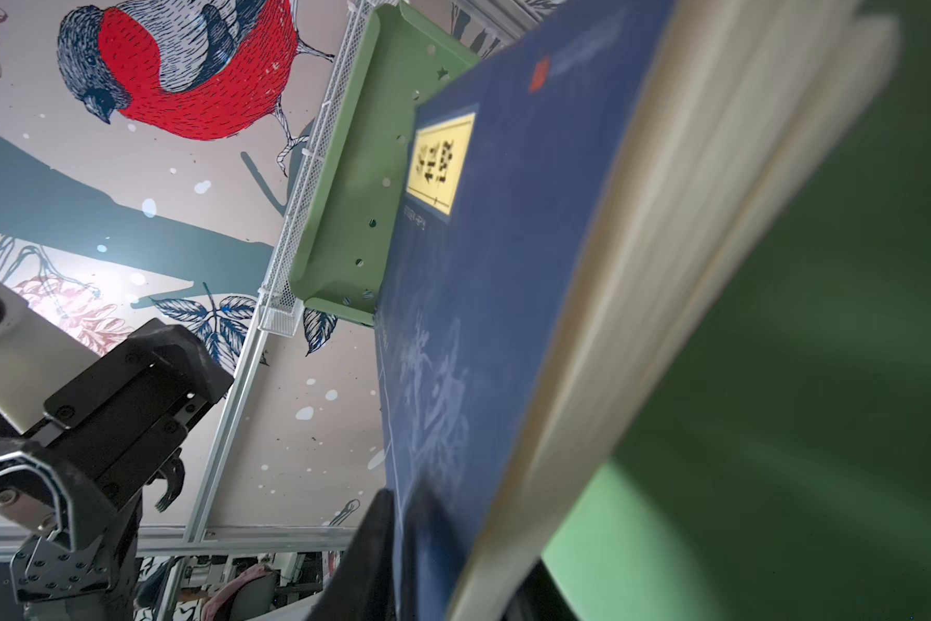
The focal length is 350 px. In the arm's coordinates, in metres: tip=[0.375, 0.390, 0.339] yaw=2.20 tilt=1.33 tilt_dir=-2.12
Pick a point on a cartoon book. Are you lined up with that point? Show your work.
Cartoon book: pixel (612, 158)
Where the gripper would land if lowered straight down: (435, 503)
Offset right in the image ≈ 0.080 m
Offset up in the image ≈ 0.025 m
Image right, in the arm's axes = (cos(yaw), sin(yaw)) = (cos(2.20), sin(2.20)) = (-0.589, 0.808)
Image up, in the arm's axes = (-sin(yaw), cos(yaw)) = (-0.808, -0.589)
Move = offset right × image right + offset up × image up = 0.080 × (-0.589, 0.808) + 0.025 × (-0.808, -0.589) = (-0.067, 0.050) m
Target = tip + move = (0.375, 0.390) + (-0.067, 0.050) = (0.308, 0.440) m
Distance to move = √((-0.067)² + 0.050²) = 0.084 m
Lined up (within 0.02 m)? 0.084 ≥ 0.02, so no
